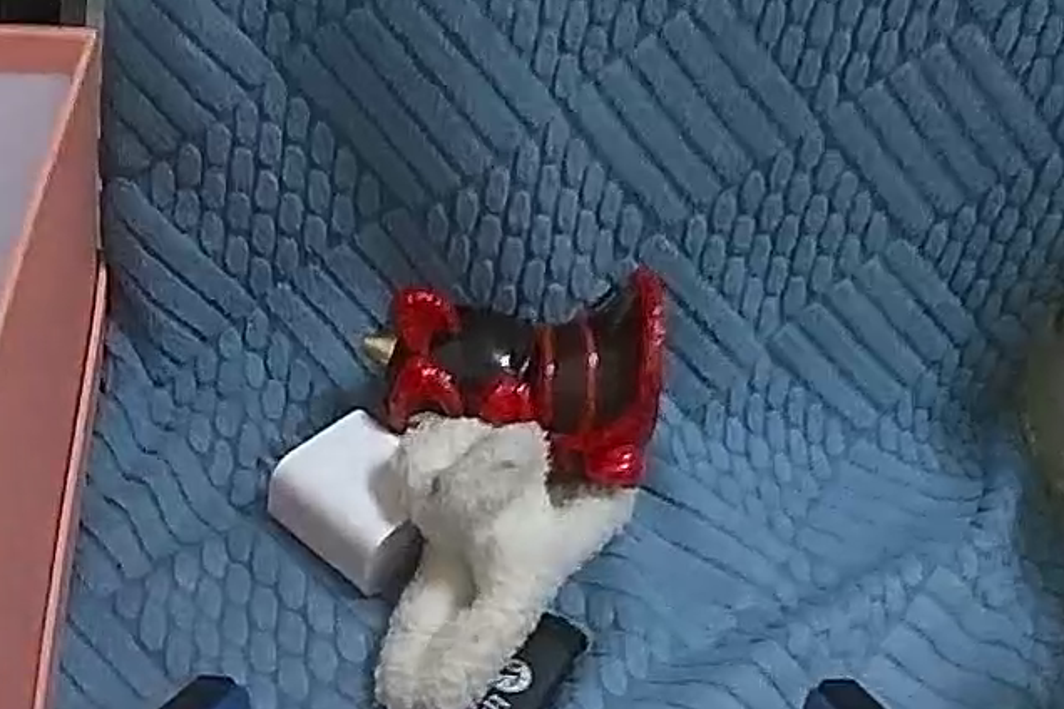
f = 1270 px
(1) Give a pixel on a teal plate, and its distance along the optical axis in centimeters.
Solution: This photo doesn't show any teal plate.
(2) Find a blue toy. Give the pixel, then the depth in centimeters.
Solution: I can't tell, because I don't see any blue toy.
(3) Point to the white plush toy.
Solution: (475, 535)
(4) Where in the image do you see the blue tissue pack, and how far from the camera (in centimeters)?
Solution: This image doesn't seem to have a blue tissue pack in it.
